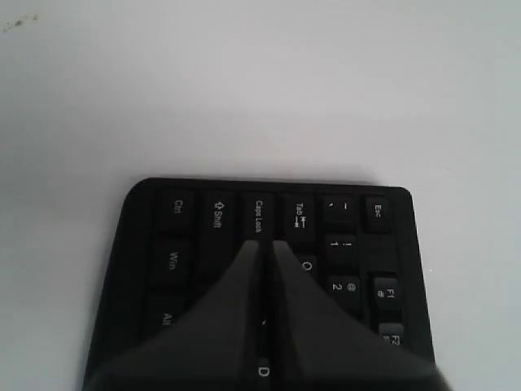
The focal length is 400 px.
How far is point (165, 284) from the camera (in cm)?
17.1
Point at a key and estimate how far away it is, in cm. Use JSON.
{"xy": [257, 204], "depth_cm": 18.7}
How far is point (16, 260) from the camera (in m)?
0.184
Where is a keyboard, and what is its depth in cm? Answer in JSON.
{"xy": [350, 234], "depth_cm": 18.6}
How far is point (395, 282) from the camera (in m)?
0.178
